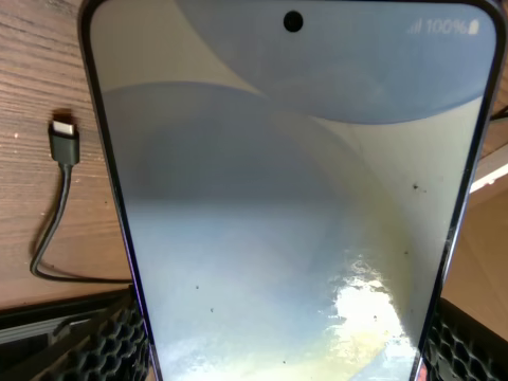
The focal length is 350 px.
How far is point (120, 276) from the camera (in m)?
0.376
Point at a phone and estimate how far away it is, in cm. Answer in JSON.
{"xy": [294, 110], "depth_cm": 6.5}
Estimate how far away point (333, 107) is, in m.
0.065
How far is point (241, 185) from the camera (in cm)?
7.3
